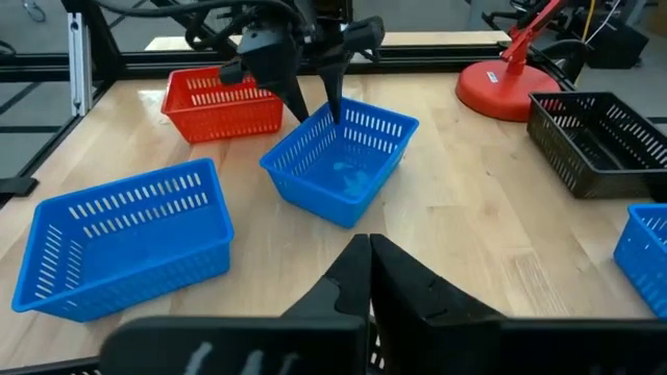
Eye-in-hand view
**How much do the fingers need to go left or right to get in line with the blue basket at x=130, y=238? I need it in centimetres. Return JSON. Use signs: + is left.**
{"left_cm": 21.2}

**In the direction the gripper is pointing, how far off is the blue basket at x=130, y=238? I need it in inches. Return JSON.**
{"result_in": 7.7}

